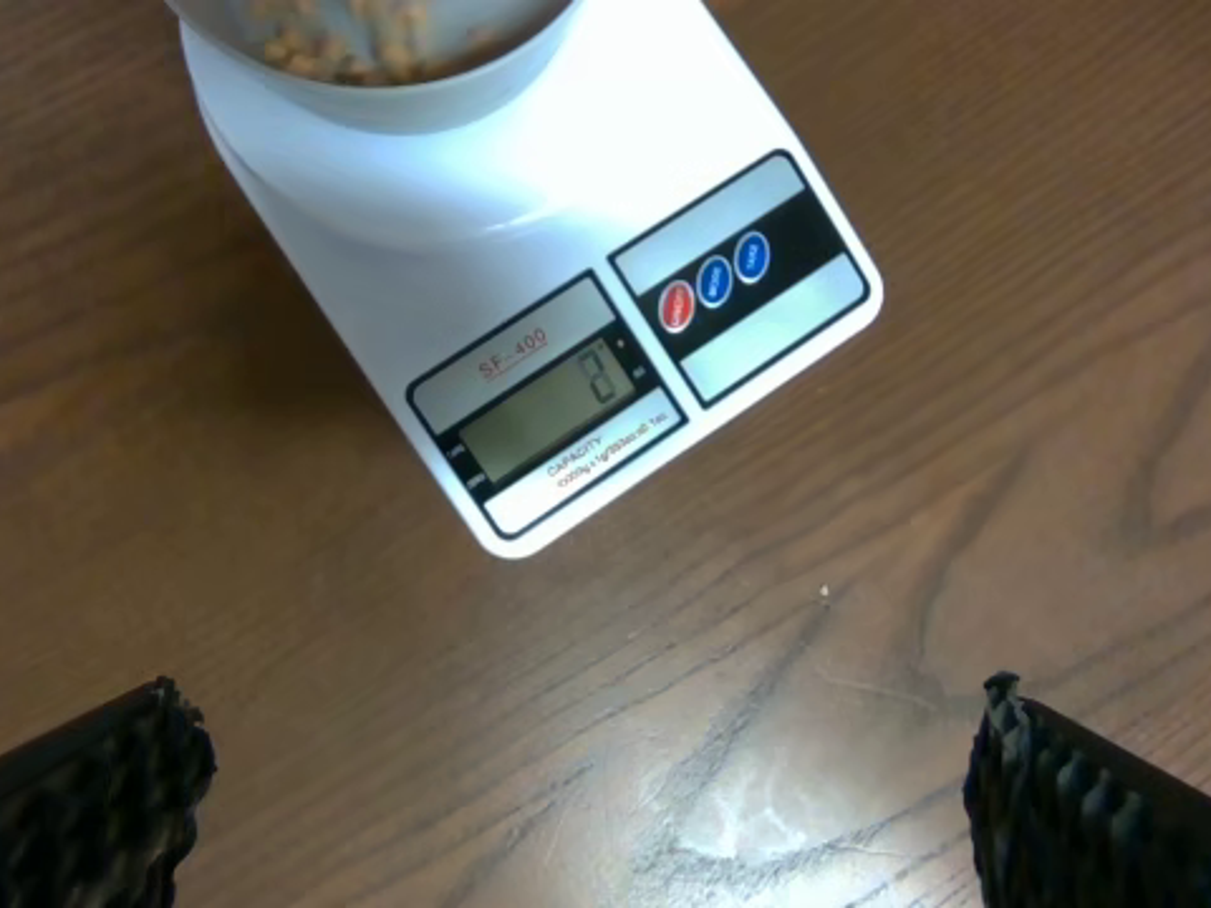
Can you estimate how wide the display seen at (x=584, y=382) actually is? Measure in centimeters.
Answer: 1.9 centimeters
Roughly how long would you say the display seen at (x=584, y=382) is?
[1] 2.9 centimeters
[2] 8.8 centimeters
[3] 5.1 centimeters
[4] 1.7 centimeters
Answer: [3] 5.1 centimeters
